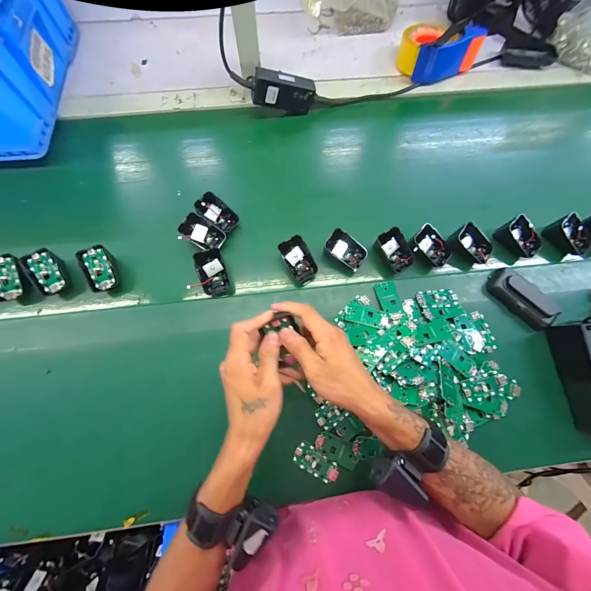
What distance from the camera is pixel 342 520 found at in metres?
0.299

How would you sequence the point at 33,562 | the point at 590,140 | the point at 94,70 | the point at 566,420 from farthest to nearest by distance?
the point at 590,140 > the point at 94,70 > the point at 33,562 > the point at 566,420

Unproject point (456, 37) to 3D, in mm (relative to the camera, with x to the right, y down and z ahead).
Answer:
(329, -527, 546)

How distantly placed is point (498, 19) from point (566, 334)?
30.96 inches

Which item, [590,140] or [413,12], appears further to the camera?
[590,140]

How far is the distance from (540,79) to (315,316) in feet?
2.776

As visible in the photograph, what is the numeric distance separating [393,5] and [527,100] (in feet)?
1.347

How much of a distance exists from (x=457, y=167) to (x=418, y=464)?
518mm

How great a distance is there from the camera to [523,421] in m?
0.409

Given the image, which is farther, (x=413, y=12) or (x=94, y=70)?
(x=413, y=12)

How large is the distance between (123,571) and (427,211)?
0.917 metres

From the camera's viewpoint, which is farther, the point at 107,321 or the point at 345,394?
the point at 107,321

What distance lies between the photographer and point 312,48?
1.976ft

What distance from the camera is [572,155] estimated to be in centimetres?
89.5

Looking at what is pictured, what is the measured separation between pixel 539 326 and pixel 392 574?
1.341ft

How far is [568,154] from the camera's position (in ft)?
2.969

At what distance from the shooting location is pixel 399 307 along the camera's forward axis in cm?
41.9

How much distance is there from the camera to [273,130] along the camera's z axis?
0.605 m

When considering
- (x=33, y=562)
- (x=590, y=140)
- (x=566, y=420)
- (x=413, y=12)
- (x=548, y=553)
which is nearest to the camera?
(x=548, y=553)

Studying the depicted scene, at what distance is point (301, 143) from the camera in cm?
62.9

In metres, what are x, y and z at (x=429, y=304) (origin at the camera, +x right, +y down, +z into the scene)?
(0.212, 0.014, 0.424)

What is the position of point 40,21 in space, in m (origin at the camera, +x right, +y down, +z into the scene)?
(-0.484, -0.520, 0.507)

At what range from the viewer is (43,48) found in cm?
51.4
